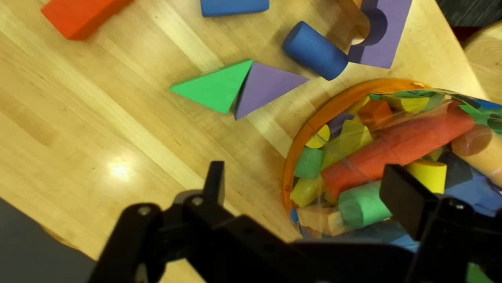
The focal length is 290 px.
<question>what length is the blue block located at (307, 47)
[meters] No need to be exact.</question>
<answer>0.08</answer>
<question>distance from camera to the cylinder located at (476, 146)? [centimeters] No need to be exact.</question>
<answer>28</answer>
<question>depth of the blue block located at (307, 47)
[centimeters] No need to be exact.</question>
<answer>33</answer>
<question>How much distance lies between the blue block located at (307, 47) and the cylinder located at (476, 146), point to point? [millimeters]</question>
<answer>200</answer>
